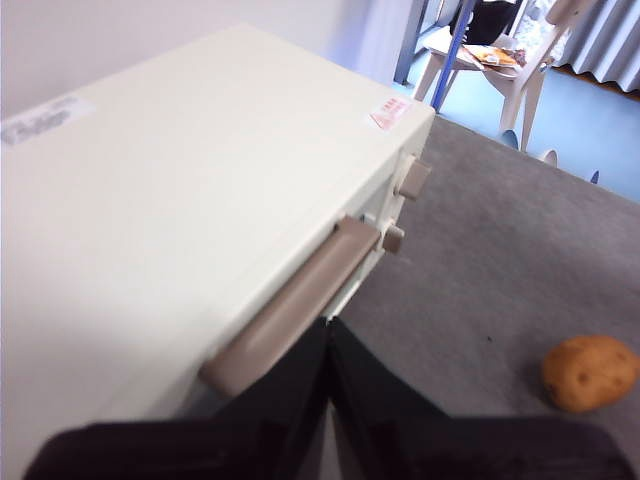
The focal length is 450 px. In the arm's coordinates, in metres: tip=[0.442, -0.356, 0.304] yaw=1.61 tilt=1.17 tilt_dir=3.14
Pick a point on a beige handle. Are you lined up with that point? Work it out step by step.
Beige handle: at (294, 311)
Spot straight below the gripper: (309, 459)
Error right in the picture ≈ -0.009 m
Error up in the picture ≈ 0.075 m
Picture right, in the arm's axes = (cos(yaw), sin(yaw)) = (cos(1.61), sin(1.61)) = (-0.039, 0.999)
Picture up, in the arm's axes = (-sin(yaw), cos(yaw)) = (-0.999, -0.039)
Move = error right × picture right + error up × picture up = -0.009 × (-0.039, 0.999) + 0.075 × (-0.999, -0.039) = (-0.075, -0.012) m
New position = tip + move = (0.442, -0.356) + (-0.075, -0.012) = (0.367, -0.368) m
Distance to move = √((-0.075)² + (-0.012)²) = 0.076 m
Lined up (within 0.02 m)? 0.076 ≥ 0.02, so no
